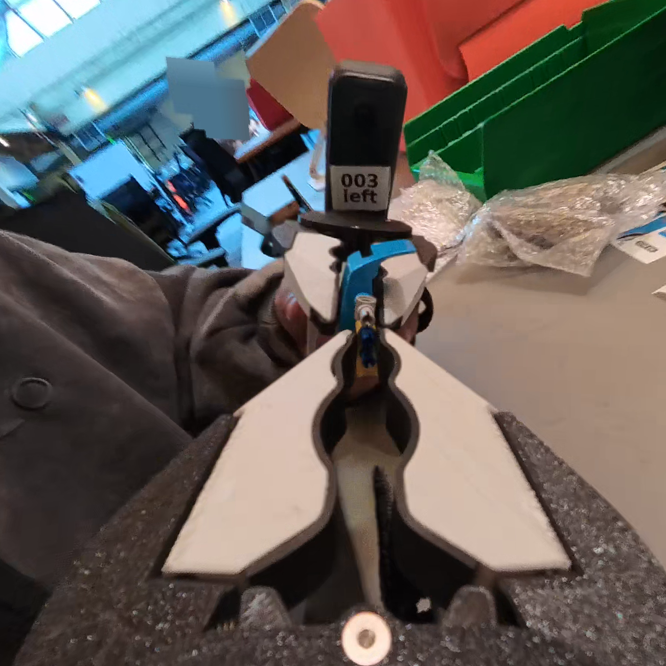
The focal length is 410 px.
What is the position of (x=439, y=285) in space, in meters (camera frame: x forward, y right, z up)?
(0.406, 0.108, 0.045)

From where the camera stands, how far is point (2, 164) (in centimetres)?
551.4

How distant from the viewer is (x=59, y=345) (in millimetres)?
301

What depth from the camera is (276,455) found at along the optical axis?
83 mm

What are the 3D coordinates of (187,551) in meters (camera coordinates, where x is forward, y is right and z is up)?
(0.065, -0.023, -0.035)

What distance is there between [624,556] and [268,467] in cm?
6.3

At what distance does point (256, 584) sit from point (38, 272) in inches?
13.67

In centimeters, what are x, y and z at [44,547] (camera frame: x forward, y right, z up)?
(25.5, -17.3, -13.1)

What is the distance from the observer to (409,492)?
7.2 centimetres

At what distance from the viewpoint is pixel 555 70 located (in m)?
0.568

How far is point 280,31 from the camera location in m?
0.986

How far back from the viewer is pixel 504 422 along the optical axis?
0.287 feet

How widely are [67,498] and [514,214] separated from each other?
1.260 ft

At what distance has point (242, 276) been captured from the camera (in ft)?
1.492

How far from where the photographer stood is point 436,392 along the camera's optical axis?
0.098 metres
